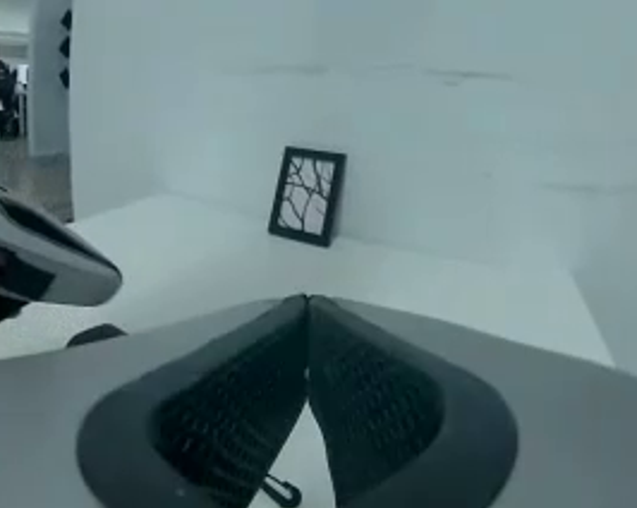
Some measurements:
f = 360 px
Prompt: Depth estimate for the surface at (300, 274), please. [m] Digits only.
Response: 0.529

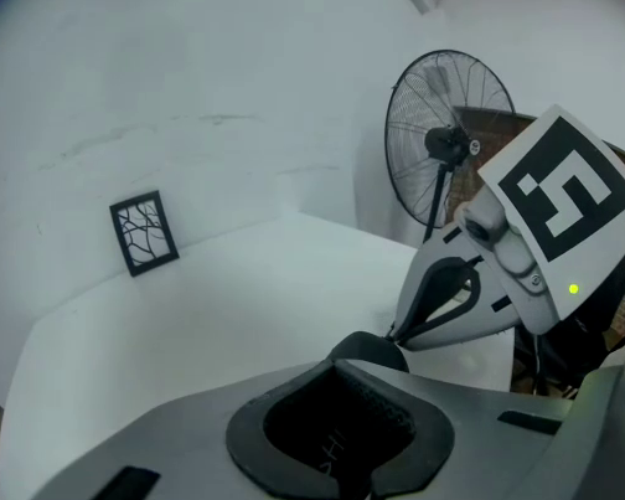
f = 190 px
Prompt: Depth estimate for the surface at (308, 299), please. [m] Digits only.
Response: 0.253

